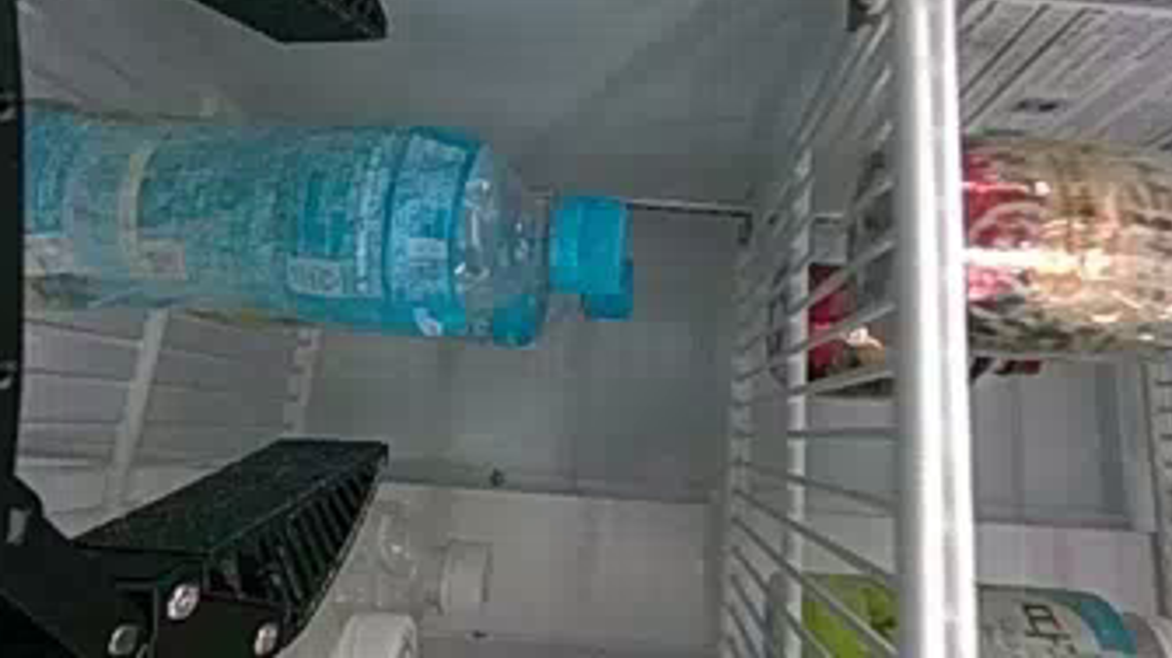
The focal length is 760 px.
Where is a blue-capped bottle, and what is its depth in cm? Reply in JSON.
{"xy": [316, 232], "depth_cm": 21.2}
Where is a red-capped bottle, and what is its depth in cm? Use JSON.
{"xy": [1114, 243], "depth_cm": 19.9}
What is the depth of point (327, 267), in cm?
21.4
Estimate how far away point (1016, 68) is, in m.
0.304
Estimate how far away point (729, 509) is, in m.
0.468
